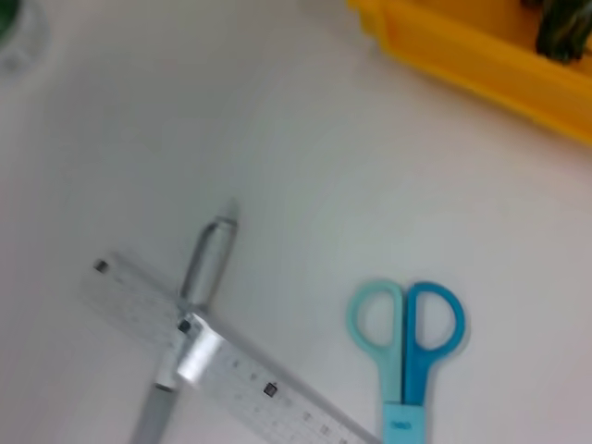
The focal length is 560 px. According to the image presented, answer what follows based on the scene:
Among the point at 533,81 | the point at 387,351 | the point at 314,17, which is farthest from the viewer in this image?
the point at 314,17

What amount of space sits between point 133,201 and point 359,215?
116mm

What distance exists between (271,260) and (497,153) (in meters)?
0.120

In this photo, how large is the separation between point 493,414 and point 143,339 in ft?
0.532

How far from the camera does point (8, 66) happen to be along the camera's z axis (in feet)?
0.999

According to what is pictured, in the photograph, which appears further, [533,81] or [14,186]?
[14,186]

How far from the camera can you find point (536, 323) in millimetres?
250

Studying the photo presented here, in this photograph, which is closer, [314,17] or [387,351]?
[387,351]

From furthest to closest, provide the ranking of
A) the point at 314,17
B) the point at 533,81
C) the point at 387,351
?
the point at 314,17, the point at 387,351, the point at 533,81

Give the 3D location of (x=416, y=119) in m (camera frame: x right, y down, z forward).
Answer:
(0.057, -0.051, 0.278)

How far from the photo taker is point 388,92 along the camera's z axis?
28.4 cm

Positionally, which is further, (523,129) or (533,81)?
(523,129)

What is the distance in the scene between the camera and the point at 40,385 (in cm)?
27.5

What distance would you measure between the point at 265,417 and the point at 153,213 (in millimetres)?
115

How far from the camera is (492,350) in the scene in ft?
0.821

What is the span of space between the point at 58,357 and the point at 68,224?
67 millimetres

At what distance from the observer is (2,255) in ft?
0.963

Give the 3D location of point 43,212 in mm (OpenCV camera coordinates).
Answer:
(-136, -6, 296)

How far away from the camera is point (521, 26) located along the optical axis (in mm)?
276

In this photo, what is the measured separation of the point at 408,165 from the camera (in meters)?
0.274

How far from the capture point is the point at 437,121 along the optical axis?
276 mm

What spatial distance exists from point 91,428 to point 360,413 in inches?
4.98

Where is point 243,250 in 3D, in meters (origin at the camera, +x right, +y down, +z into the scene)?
(-0.029, 0.013, 0.276)
